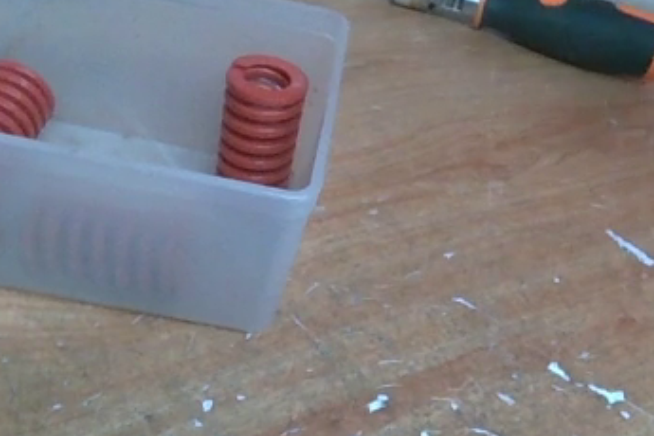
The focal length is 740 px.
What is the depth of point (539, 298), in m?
0.302
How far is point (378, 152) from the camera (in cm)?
34.2
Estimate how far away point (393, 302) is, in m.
0.283
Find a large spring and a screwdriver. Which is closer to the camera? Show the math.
Large spring: at (268, 88), depth ≈ 27.0 cm
Screwdriver: at (596, 35), depth ≈ 41.2 cm
Depths: 27.0 < 41.2
Closer to the camera: large spring
